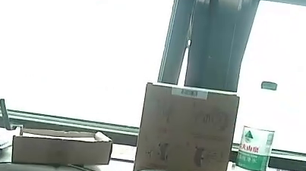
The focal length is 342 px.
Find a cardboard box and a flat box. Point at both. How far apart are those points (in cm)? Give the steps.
Cardboard box: pixel (188, 133), depth ≈ 64.1 cm
Flat box: pixel (58, 148), depth ≈ 63.6 cm
Offset in the image plane ≈ 24.4 cm
Depth offset = 64.1 - 63.6 = 0.5 cm
Distance = √(offset in the image plane² + depth offset²) = √(24.4² + 0.5²) = 24.4 cm
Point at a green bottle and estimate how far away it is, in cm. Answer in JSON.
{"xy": [251, 149], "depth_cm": 74.2}
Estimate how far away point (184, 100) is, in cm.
63.5
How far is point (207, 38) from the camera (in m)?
0.785
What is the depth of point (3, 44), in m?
0.903
